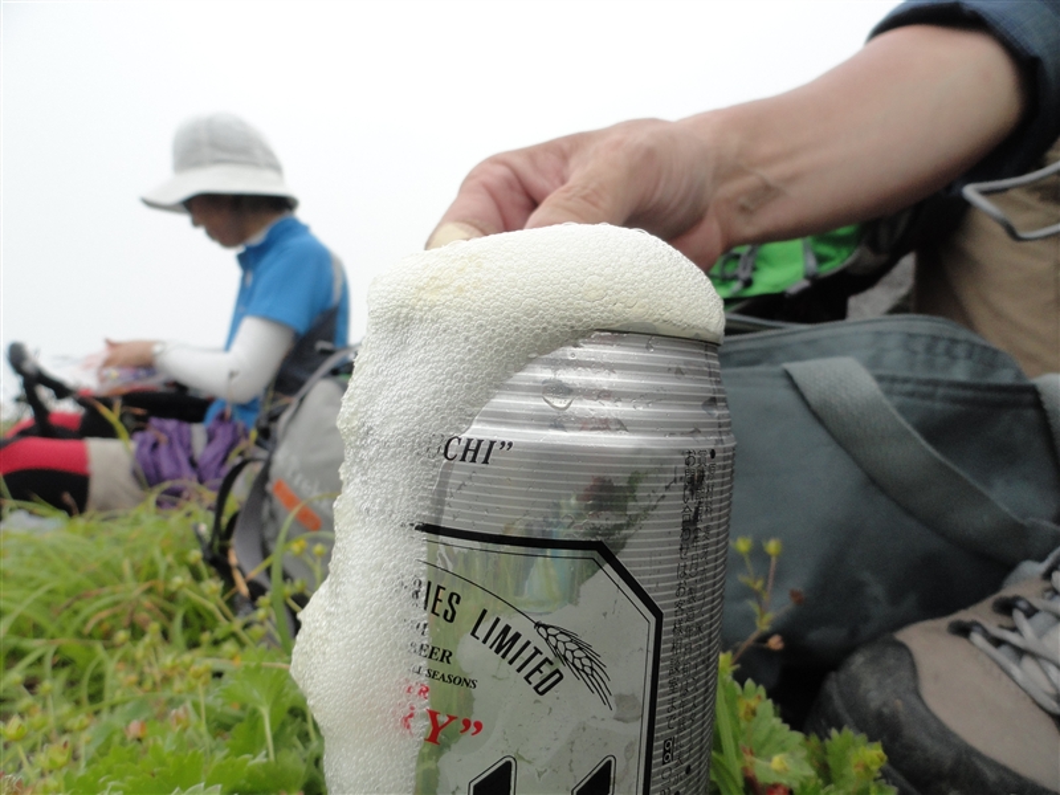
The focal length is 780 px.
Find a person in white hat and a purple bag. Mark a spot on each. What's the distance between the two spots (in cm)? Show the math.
Person in white hat: at (266, 261), depth ≈ 167.6 cm
Purple bag: at (183, 455), depth ≈ 141.6 cm
Gap across the image ≈ 40.4 cm
Depth gap = 167.6 - 141.6 = 26.0 cm
Total distance = sqrt(gap across the image^2 + depth gap^2) = sqrt(40.4^2 + 26.0^2) = 48.0 cm
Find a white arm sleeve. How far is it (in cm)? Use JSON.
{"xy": [232, 362], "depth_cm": 155.7}
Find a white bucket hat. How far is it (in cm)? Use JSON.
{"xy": [219, 163], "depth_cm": 178.5}
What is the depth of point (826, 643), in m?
0.739
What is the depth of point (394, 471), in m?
0.533
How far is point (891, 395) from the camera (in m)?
0.740
